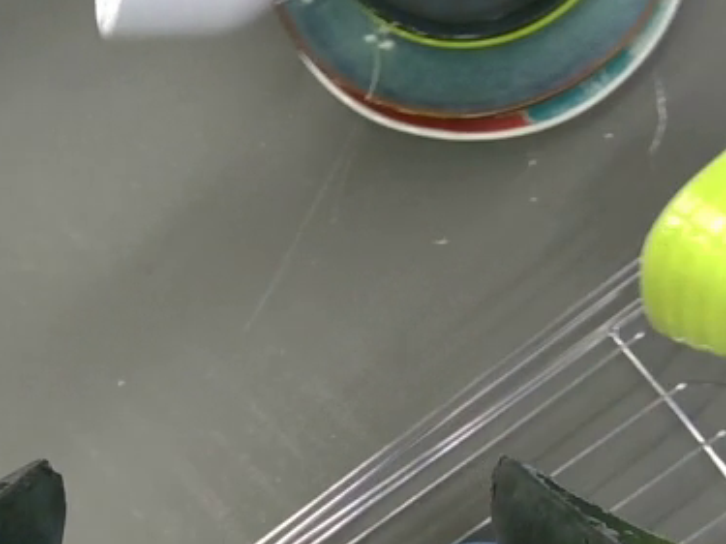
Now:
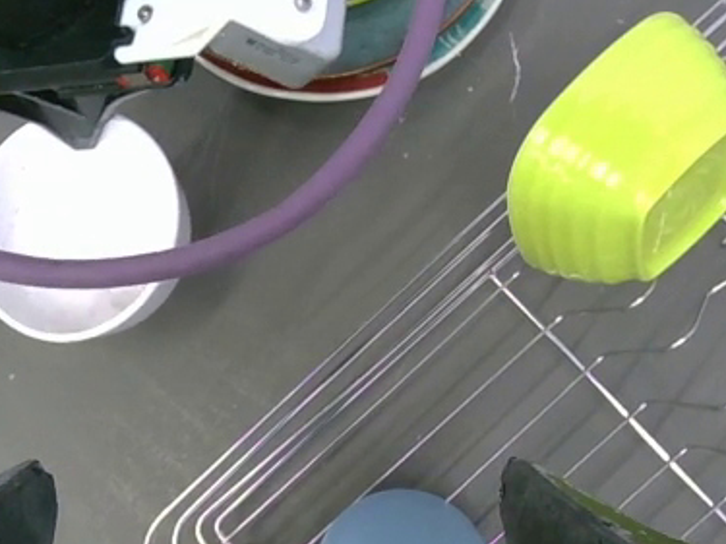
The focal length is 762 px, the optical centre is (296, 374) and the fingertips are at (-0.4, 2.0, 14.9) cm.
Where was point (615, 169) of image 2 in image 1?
out of view
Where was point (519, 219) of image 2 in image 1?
[652, 283]
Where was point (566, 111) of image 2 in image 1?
[719, 179]
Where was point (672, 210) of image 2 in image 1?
out of view
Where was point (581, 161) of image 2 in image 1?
out of view
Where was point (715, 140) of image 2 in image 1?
out of view
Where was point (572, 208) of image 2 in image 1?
[712, 279]
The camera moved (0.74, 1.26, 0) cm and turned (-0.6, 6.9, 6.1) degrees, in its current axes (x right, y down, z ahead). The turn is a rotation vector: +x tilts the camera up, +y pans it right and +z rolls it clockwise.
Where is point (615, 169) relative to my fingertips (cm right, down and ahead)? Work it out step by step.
Same point in image 1: out of view, so can't triangulate
Depth by eye ≈ 27.7 cm
Right of the camera = (x - centre x) · depth / focal length = (615 - 296) · 27.7 / 762 = 11.6 cm
Down from the camera = (y - centre y) · depth / focal length = (169 - 374) · 27.7 / 762 = -7.5 cm
From the fingertips = (right, down, depth) - fingertips = (11.6, -7.5, 27.7) - (-0.4, 2.0, 14.9) = (12.0, -9.5, 12.8) cm
Between the fingers? no
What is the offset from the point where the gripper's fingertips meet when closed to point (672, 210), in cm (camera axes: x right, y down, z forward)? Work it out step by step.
Same point in image 1: out of view, so can't triangulate
Depth by eye ≈ 29.5 cm
Right of the camera ≈ 14.7 cm
Down from the camera ≈ -6.4 cm
From the fingertips = (right, down, depth) - fingertips = (14.7, -6.4, 29.5) - (-0.4, 2.0, 14.9) = (15.1, -8.4, 14.6) cm
Between the fingers? no
